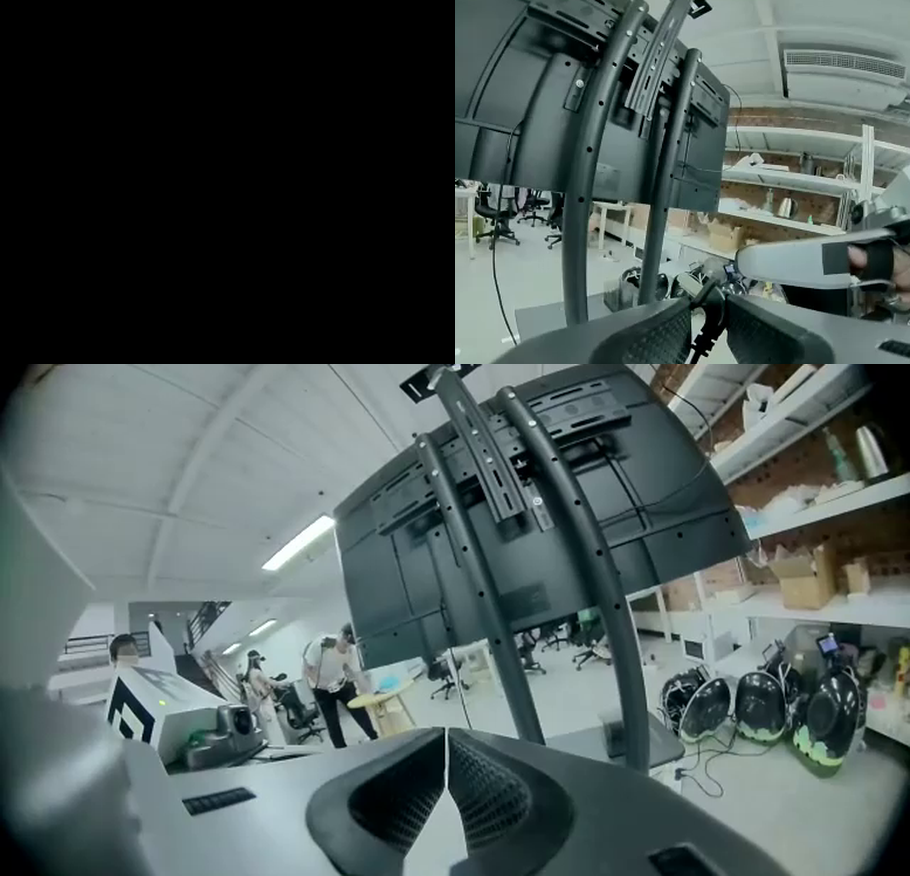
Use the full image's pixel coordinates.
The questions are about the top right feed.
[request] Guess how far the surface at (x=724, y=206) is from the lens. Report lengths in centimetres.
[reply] Estimated at 172.3 centimetres.
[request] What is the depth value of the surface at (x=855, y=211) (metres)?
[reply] Close to 0.117 metres.
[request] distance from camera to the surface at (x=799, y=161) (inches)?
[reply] I'd estimate 75.6 inches.
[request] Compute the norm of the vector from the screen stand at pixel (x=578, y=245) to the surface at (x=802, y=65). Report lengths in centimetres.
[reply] I get 223.4 centimetres.
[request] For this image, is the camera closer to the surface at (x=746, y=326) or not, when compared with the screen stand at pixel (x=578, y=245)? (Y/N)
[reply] Y.
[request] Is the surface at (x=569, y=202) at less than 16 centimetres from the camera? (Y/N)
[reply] N.
